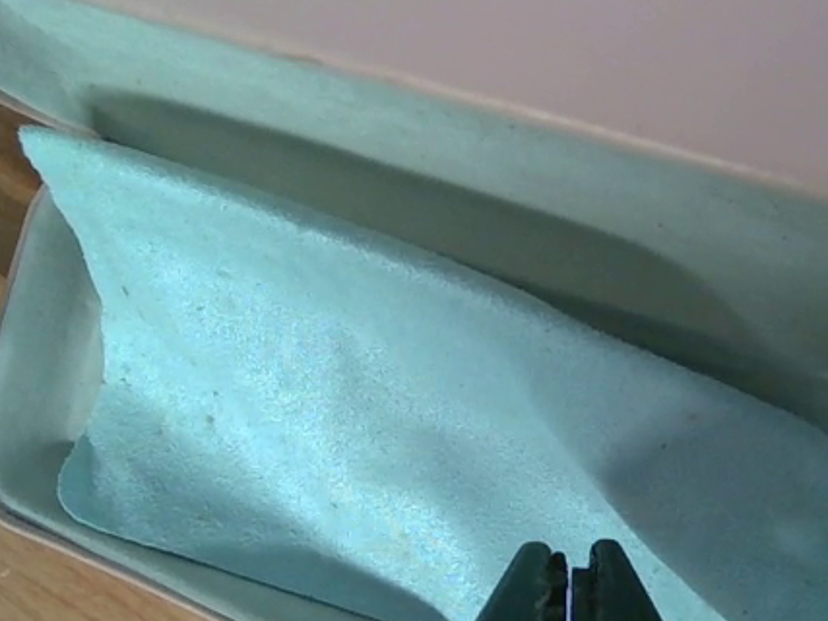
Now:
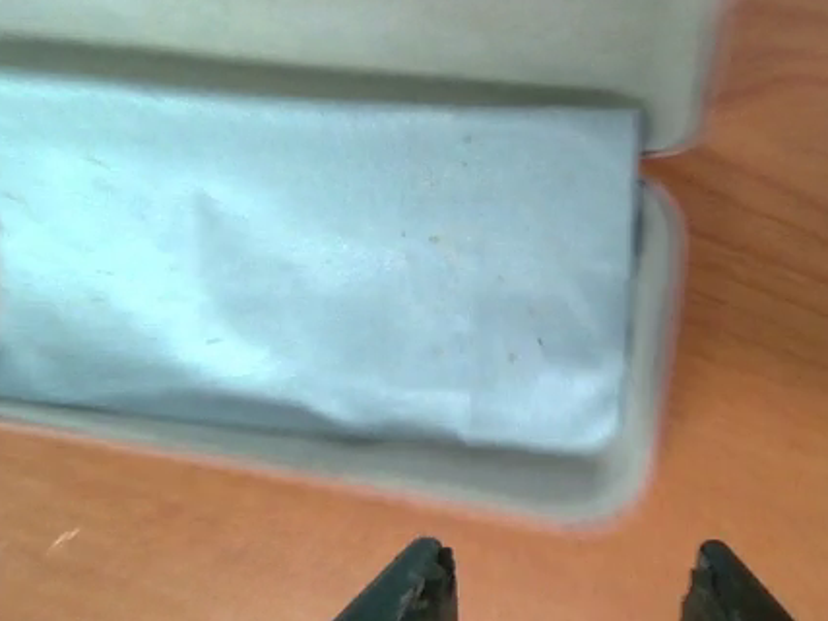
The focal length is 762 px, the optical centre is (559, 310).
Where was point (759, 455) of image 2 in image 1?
out of view
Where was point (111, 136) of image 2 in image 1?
[246, 252]
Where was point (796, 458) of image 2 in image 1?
out of view
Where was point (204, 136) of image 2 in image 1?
[362, 277]
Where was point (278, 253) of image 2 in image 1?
[430, 420]
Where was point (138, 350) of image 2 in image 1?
[245, 491]
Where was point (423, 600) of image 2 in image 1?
on the gripper
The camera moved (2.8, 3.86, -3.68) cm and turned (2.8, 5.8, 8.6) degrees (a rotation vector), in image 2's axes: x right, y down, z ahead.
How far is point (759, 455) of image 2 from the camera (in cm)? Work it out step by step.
In image 1: out of view, so can't triangulate
Depth by eye ≈ 15.2 cm
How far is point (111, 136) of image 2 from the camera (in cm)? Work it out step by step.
In image 1: (246, 252)
Lens distortion: small
With the camera's turn undone = (246, 252) rotated by (-2.8, -5.8, -8.6) degrees = (150, 343)
Parallax in y = 343 - 136 = 207 px
Pixels from centre = 343 - 310 = 33 px
Depth = (focal length × move down - pixels from centre × move ahead) / parallax = (762 × 3.86 - 33 × (-3.68)) / 207 = (2941.32 - (-121.44)) / 207 = 3062.76 / 207 = 14.8 cm
